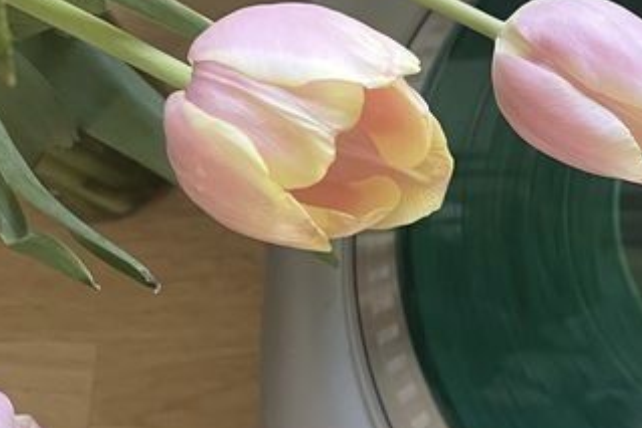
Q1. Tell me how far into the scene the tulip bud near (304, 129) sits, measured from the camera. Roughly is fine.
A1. Around 53 cm

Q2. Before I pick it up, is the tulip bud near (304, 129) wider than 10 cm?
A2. No

